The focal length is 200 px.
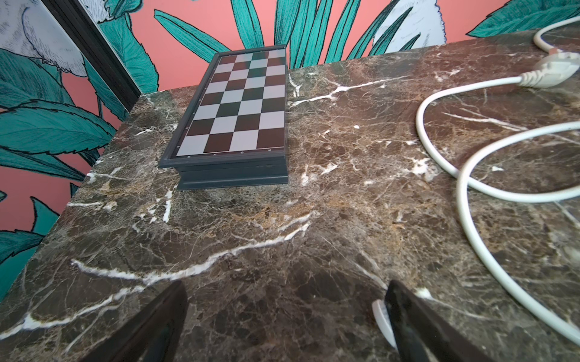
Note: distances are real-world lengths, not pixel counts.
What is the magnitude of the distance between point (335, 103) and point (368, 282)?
224 mm

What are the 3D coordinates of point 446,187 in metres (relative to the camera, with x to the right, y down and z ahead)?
(0.150, 0.010, 0.188)

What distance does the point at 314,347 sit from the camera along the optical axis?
132 millimetres

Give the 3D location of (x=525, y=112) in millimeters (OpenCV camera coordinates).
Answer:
(273, -66, 229)

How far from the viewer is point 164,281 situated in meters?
0.17

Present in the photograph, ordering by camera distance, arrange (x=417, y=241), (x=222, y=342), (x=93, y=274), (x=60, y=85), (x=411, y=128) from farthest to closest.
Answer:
1. (x=60, y=85)
2. (x=411, y=128)
3. (x=93, y=274)
4. (x=417, y=241)
5. (x=222, y=342)

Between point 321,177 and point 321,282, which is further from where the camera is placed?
point 321,177

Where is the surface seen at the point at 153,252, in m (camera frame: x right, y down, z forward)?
(-0.123, 0.067, 0.189)

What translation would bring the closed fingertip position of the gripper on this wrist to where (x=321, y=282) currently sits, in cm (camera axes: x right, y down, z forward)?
(2.8, 2.6, 5.9)

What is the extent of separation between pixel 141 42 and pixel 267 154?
0.34m

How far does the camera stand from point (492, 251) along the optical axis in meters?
0.15

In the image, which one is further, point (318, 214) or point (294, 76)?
point (294, 76)

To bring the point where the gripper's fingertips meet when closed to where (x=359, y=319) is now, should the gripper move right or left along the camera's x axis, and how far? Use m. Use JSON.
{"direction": "right", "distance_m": 0.050}

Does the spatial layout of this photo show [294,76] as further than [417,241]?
Yes

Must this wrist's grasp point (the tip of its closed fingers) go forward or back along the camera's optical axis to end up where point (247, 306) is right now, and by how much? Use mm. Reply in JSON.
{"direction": "forward", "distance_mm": 56}

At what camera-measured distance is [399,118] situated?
25.4 centimetres

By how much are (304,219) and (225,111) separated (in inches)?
6.11

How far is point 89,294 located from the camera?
0.569 feet

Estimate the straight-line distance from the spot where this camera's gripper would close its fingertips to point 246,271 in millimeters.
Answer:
82

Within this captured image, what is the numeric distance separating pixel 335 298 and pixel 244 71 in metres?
0.30

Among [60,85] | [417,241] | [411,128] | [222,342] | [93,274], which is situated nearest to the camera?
[222,342]

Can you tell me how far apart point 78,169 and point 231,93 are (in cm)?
26.1

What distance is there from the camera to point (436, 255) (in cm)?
15.5

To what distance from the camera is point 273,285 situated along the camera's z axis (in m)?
0.16

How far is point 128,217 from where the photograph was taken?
0.22 meters

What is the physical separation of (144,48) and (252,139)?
1.016 feet

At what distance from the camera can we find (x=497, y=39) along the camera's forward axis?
1.110 ft
